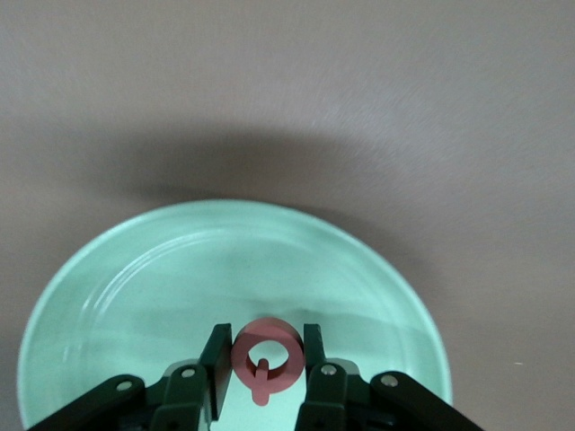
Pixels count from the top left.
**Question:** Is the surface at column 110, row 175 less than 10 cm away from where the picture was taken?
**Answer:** No.

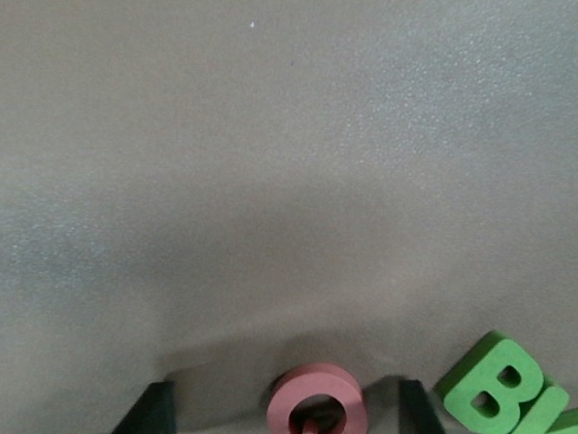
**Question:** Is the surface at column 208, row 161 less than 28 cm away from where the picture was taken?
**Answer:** Yes.

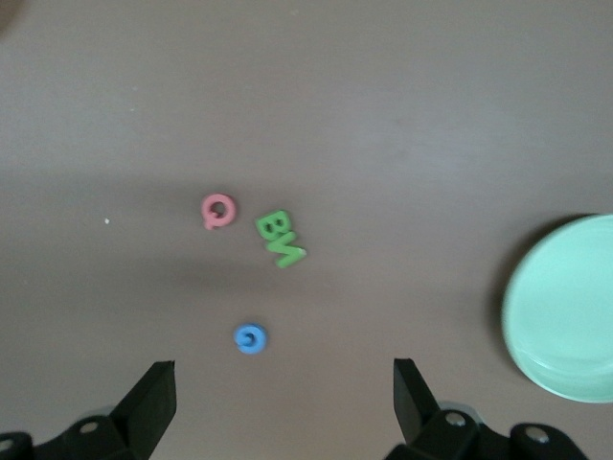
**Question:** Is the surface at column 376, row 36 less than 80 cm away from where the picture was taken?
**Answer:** Yes.

